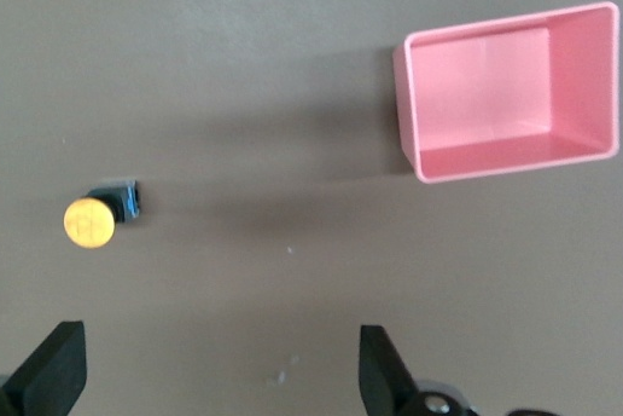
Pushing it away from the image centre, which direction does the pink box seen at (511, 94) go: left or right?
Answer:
Right.
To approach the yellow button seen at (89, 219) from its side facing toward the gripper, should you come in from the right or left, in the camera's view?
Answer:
Right.
